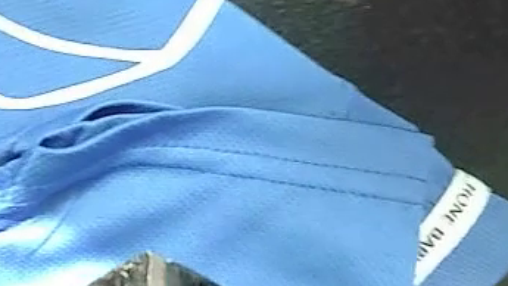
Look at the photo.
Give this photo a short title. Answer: Blue garment with white trim
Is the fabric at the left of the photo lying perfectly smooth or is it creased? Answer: It is creased, with bunched folds at the left.
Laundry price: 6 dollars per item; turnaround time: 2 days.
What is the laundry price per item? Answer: The laundry price is 6 dollars per item.
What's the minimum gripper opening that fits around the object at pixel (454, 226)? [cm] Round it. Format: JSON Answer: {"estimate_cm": 1}
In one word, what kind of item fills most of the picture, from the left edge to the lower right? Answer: Garment
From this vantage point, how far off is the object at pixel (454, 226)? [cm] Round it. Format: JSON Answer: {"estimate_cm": 19}
